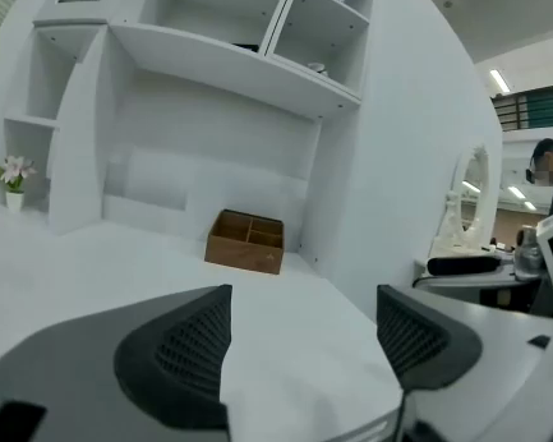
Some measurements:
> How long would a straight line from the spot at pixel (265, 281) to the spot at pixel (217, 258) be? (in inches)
Estimated: 5.1 inches.
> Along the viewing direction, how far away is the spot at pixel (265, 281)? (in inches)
Close to 18.0 inches.
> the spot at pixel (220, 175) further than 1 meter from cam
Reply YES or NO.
NO.
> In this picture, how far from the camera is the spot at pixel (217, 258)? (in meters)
That's 0.483 meters.
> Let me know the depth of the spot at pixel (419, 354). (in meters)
That's 0.052 meters.
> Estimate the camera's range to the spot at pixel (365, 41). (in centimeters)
40.0 centimeters or so.
